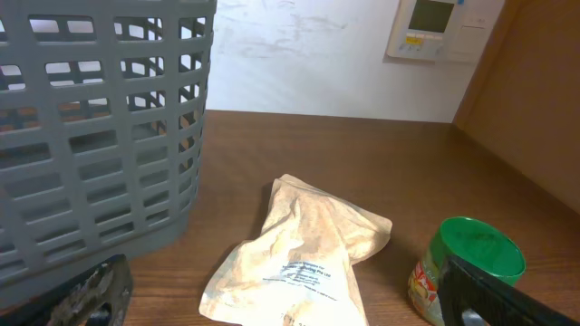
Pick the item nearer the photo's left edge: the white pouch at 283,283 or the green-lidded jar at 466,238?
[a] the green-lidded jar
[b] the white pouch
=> [b] the white pouch
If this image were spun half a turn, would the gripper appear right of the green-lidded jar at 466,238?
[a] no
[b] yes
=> [b] yes
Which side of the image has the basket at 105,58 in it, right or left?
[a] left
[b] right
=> [a] left
